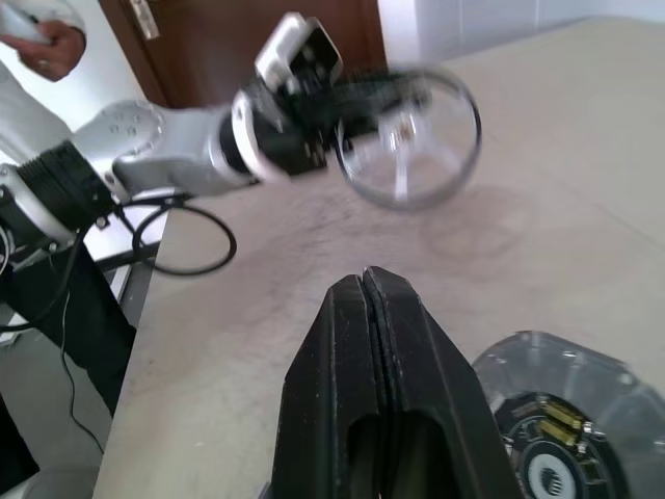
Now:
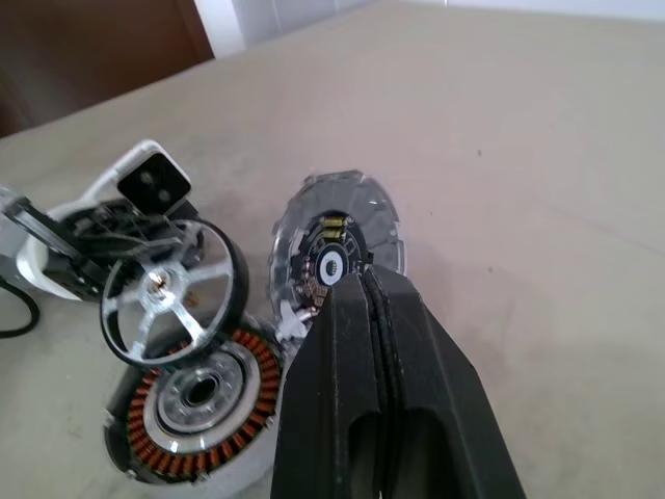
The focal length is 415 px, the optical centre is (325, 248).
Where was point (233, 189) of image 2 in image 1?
[400, 250]
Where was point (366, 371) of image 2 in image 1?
on the gripper
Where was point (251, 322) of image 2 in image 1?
hidden
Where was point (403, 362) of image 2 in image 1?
on the gripper
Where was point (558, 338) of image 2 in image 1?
out of view
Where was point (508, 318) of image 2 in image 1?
out of view
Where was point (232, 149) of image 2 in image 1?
[404, 195]
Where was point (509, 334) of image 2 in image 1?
out of view
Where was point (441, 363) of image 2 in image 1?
on the gripper
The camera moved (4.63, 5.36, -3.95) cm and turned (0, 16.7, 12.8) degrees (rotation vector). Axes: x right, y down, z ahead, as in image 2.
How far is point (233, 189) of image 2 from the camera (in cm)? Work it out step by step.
Same point in image 1: (400, 250)
Lens distortion: small
Without the rotation = (400, 250) rotated by (0, -16.7, -12.8) degrees = (278, 247)
Shift in y = 247 − 189 = 58 px
Pixels from centre = 247 − 248 = -1 px
Depth = (focal length × move down − pixels from centre × move ahead) / shift = (415 × 5.36 − (-1) × (-3.95)) / 58 = (2224.4 − 3.95) / 58 = 2220.45 / 58 = 38.3 cm
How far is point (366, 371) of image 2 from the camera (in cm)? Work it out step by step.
Same point in image 1: it moves with the camera, so can't triangulate
Depth ≈ 6.3 cm
